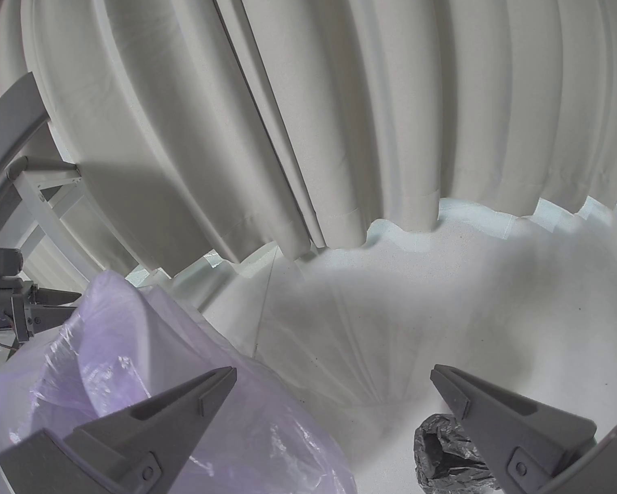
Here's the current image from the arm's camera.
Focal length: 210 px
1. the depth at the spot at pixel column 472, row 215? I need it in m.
That's 0.392 m.
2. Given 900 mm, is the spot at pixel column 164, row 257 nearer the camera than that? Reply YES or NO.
YES.
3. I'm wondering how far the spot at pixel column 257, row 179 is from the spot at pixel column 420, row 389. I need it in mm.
I get 381 mm.
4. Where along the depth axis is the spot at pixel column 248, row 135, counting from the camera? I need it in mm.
Estimated at 282 mm.
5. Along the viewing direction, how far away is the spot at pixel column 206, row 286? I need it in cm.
50.5 cm from the camera.
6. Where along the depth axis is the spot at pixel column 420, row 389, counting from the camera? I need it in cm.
Its depth is about 20.4 cm.
